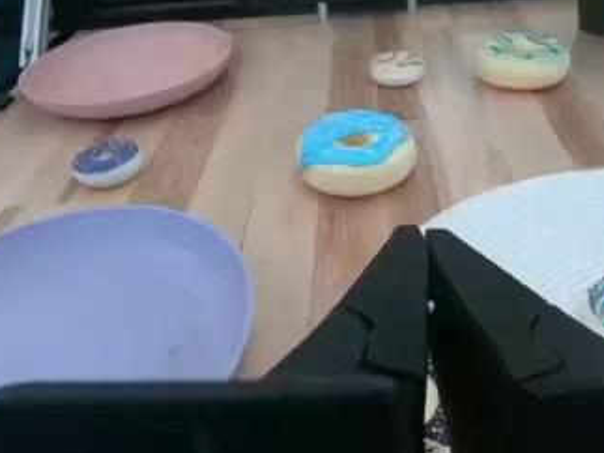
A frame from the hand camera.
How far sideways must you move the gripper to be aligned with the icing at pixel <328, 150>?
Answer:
3.6 centimetres to the left to line up with the icing at pixel <328, 150>.
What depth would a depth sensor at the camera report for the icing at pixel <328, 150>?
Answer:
Somewhere near 40.8 centimetres.
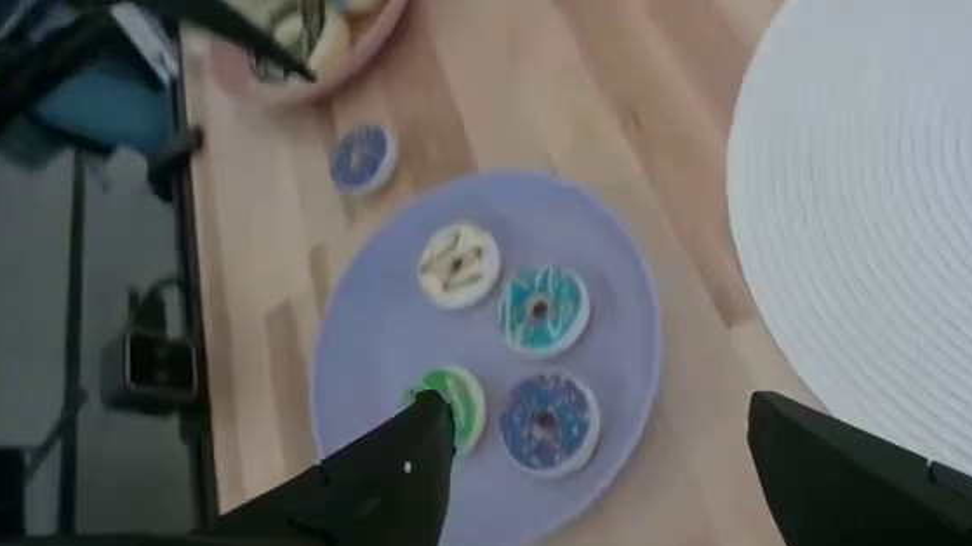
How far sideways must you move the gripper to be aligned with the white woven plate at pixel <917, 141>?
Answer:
15.7 centimetres to the right to line up with the white woven plate at pixel <917, 141>.
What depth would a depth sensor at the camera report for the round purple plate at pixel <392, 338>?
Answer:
Somewhere near 32.4 centimetres.
